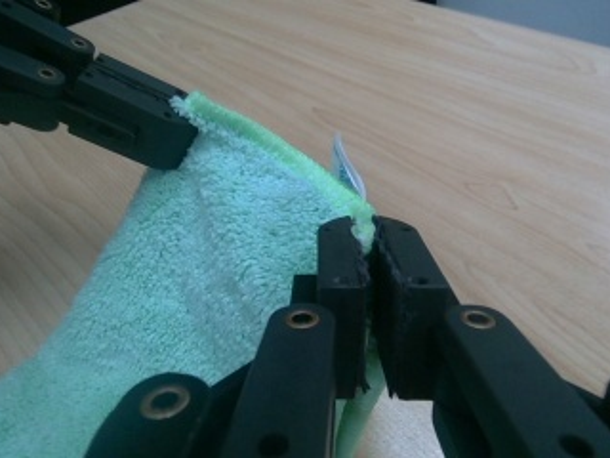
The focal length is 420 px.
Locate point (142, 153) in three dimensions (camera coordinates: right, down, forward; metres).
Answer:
(-0.057, -0.026, 0.148)

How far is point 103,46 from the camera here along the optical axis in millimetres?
411

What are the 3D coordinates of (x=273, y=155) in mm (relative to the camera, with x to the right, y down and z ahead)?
(-10, -23, 130)

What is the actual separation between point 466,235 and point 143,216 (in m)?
0.151

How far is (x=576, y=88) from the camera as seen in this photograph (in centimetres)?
28.6

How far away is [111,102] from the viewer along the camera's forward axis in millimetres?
140

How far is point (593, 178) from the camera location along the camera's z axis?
0.739 feet

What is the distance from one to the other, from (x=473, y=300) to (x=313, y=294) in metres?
0.126

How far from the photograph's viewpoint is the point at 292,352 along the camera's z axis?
0.061 m

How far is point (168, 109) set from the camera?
0.149 meters

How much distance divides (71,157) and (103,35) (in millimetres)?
209

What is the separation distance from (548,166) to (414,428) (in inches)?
6.81

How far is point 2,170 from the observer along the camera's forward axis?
288 millimetres

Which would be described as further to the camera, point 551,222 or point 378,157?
point 378,157

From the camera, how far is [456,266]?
0.643 feet

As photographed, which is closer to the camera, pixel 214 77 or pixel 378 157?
pixel 378 157

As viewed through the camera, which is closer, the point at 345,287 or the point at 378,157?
the point at 345,287

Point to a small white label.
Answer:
(345, 166)
